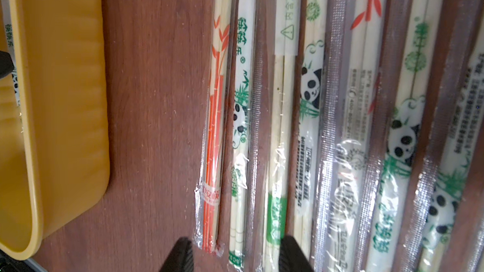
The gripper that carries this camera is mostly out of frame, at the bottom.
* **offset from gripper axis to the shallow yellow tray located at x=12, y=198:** left 20.6 centimeters and down 9.4 centimeters
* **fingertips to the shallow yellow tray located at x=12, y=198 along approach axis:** 11.8 centimeters
